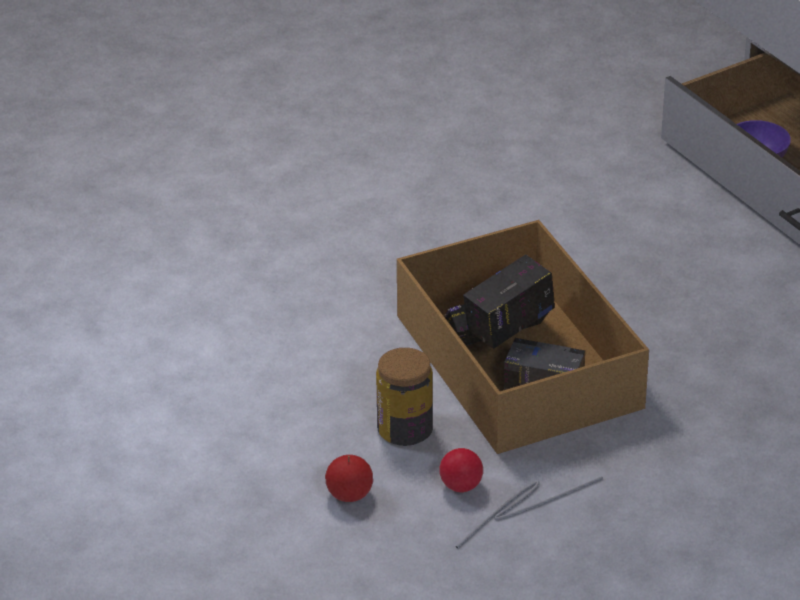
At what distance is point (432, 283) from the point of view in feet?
12.63

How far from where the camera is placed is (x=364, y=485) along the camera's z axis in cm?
347.5

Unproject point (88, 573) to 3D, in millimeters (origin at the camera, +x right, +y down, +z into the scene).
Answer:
(-455, 399, 3394)

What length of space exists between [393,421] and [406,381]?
8.2cm

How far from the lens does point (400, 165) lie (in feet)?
13.84

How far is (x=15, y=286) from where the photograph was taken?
12.940ft

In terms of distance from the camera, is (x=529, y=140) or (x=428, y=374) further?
(x=529, y=140)

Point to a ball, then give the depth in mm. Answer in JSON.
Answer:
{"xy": [461, 470], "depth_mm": 3480}

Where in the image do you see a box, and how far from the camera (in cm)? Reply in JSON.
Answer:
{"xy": [509, 301], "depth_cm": 363.6}

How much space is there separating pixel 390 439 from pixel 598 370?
33.8 centimetres

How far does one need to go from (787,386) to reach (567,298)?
0.39 m

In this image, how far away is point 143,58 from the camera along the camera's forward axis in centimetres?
451.9

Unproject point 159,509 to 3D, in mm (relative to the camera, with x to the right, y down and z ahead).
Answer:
(-362, 315, 3501)

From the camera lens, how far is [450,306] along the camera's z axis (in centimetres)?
388.2

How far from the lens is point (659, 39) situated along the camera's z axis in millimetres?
4553

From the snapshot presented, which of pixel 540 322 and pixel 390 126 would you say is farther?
pixel 390 126

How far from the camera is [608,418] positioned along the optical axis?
11.976 ft

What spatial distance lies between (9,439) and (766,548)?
3.862 feet

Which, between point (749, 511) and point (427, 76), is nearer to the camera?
point (749, 511)
